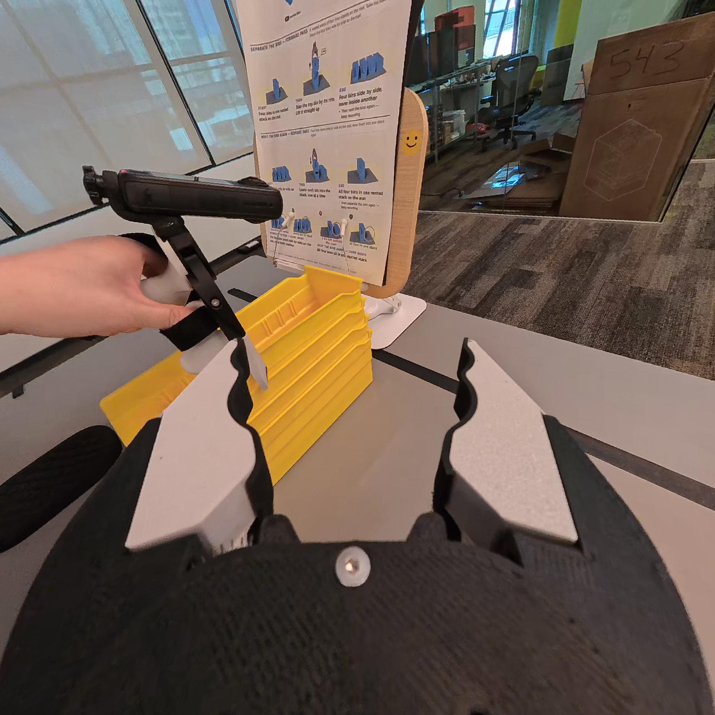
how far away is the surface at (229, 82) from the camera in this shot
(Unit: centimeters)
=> About 269.0cm.
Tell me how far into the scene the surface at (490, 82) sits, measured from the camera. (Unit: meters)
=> About 4.162m.
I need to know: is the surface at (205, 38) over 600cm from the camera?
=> No.
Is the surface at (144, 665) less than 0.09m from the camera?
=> Yes.
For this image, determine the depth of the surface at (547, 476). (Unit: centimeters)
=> About 6.9cm.
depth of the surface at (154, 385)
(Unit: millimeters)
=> About 317mm.
